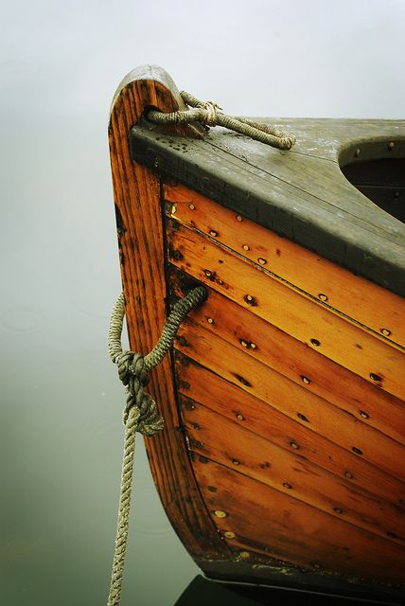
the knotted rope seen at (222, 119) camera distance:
1.31m.
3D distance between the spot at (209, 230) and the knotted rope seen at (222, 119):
0.19m.
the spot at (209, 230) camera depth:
1.24m.
